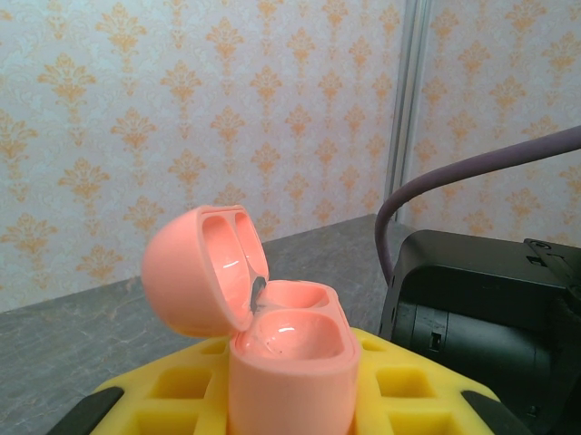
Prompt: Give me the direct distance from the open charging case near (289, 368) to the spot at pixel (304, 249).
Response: I get 23.8 inches.

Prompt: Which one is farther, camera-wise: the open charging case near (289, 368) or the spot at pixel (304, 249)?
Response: The spot at pixel (304, 249) lies farther out.

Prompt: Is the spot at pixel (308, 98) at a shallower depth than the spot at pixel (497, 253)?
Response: No.

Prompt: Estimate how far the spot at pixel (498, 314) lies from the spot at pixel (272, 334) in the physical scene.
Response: About 3.7 inches, straight-line.

